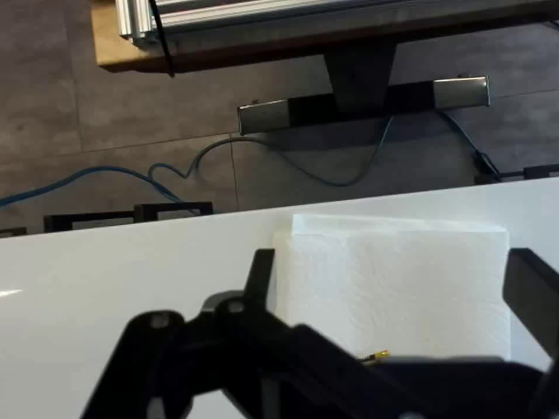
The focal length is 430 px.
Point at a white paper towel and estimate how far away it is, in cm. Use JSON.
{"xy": [390, 281], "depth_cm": 32.8}
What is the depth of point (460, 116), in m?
1.168
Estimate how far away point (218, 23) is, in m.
0.398
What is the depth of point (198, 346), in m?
0.110
